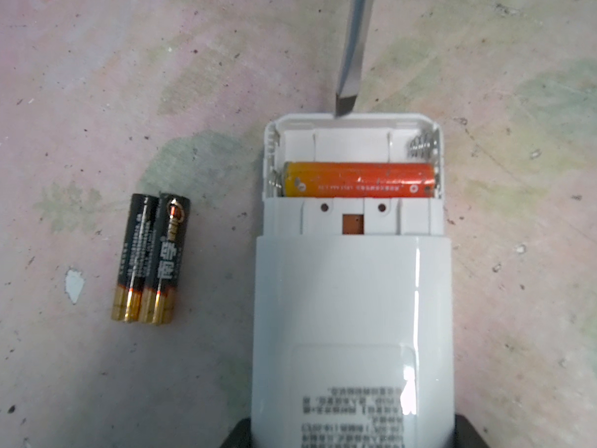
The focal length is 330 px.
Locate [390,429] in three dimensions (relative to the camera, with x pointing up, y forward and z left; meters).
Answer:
(-0.048, 0.078, -0.023)

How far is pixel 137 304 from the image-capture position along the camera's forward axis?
5.03 inches

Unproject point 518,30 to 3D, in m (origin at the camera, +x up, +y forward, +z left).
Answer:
(0.059, 0.100, -0.072)

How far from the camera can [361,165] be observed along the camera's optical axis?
9.4cm

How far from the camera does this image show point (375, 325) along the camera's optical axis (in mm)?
82

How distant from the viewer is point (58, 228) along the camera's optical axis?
0.521 feet

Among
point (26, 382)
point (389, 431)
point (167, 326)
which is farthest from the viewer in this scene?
point (26, 382)

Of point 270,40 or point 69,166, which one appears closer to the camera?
point 270,40

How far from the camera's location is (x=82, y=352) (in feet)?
0.473

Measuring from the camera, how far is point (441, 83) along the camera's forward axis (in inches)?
4.21

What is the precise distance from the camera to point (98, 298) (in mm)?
145

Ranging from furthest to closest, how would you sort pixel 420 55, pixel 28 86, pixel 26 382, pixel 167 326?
pixel 28 86
pixel 26 382
pixel 167 326
pixel 420 55

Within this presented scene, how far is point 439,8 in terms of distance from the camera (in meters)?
0.111

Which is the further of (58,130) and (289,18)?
(58,130)

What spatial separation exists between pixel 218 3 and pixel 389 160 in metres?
0.101

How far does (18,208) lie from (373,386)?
17.3 cm

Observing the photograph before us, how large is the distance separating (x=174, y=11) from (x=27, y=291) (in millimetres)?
127

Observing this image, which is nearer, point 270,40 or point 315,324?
point 315,324

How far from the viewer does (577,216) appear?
0.086 m

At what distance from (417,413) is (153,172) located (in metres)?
0.127

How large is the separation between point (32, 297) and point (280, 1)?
0.501 ft

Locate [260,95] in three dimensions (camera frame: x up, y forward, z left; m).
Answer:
(0.045, 0.132, 0.013)

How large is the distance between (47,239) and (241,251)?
0.302 ft
